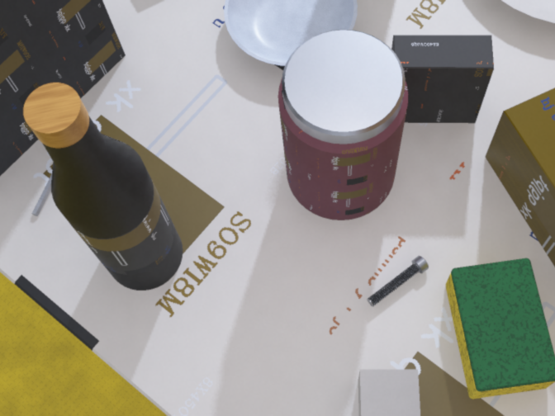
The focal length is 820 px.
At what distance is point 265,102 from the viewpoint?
686mm

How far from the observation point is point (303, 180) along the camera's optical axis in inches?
23.28

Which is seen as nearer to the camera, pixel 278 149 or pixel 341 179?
pixel 341 179

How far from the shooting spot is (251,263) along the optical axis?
24.90 inches

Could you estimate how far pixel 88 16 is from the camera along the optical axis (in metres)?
0.637

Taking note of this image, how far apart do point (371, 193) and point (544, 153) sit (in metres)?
0.125

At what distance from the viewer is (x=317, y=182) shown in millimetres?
578

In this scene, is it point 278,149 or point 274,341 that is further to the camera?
point 278,149

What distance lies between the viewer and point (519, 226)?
63.1 cm

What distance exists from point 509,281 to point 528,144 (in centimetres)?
9.7

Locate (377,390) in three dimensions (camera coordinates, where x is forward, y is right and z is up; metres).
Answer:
(0.551, 0.067, -0.123)

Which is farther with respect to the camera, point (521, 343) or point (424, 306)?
point (424, 306)

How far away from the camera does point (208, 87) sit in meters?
0.695

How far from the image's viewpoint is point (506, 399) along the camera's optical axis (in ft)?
1.910

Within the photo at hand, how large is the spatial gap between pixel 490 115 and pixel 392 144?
0.524ft

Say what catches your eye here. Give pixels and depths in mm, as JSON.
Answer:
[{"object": "bottle", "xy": [104, 191], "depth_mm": 484}, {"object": "bolt", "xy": [399, 280], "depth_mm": 611}, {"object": "jar", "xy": [342, 122], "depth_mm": 513}]

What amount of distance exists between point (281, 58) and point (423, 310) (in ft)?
0.797

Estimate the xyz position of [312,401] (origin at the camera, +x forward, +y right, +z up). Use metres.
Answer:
(0.590, 0.025, -0.139)
